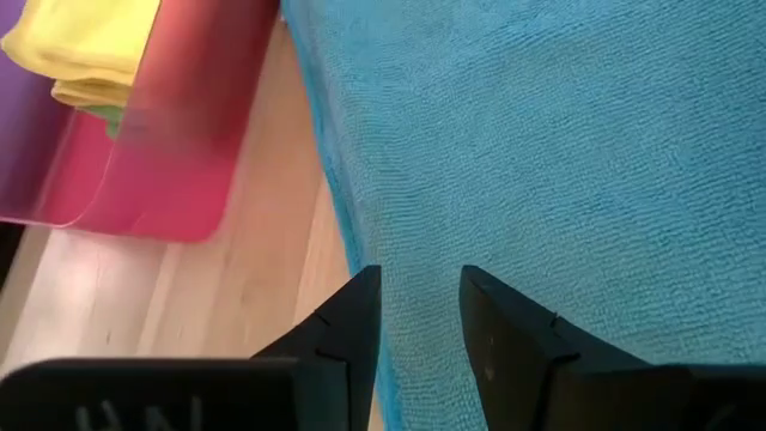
The gripper-frame move from the fingertips to the yellow towel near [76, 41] is 16.3 cm left, 7.3 cm up and 10.9 cm forward.
